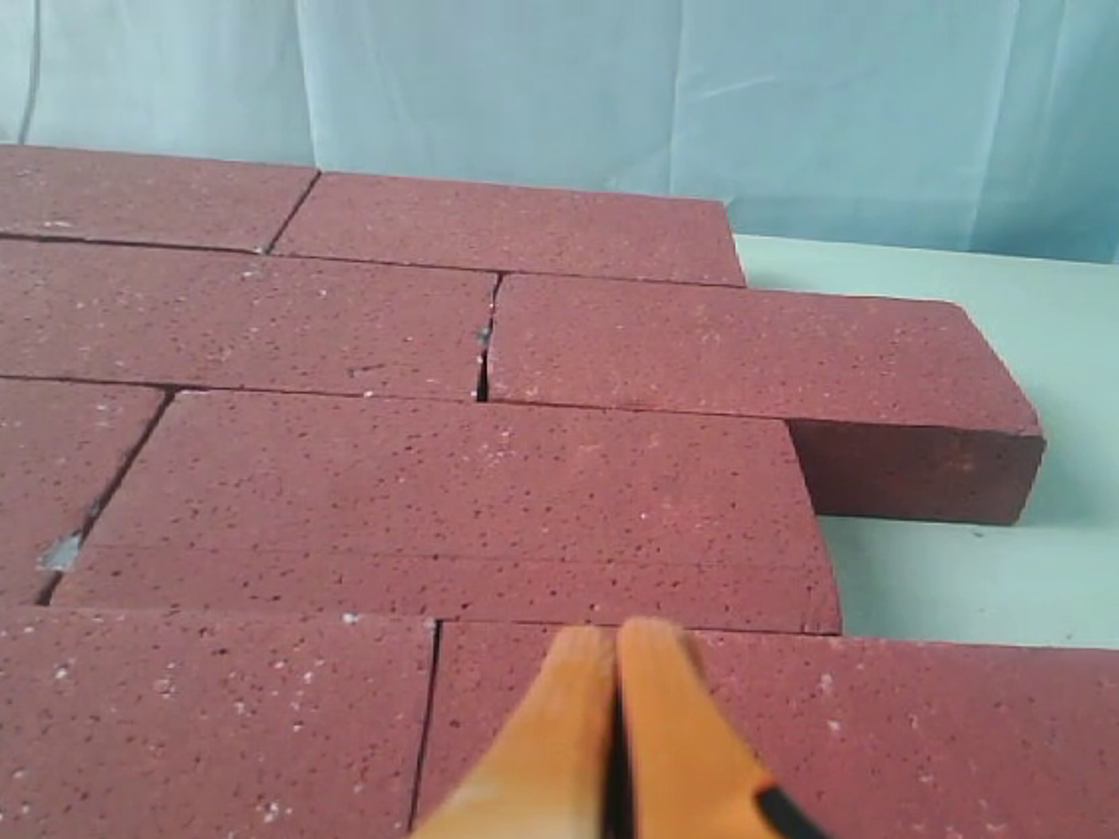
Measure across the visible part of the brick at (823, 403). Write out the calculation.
Real span: about 23.1 cm
Edges: (489, 381), (1037, 418)
Span in the image = sqrt((1037 - 489)^2 + (418 - 381)^2) = 549 px
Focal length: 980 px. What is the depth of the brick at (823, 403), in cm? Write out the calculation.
Depth = focal length * real span / span in the image = 980 * 23.1 / 549 = 41.2 cm
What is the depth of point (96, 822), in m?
0.232
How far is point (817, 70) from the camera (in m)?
0.651
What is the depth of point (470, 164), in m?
0.692
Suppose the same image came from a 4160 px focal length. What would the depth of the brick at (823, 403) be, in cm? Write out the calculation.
Depth = focal length * real span / span in the image = 4160 * 23.1 / 549 = 175.0 cm
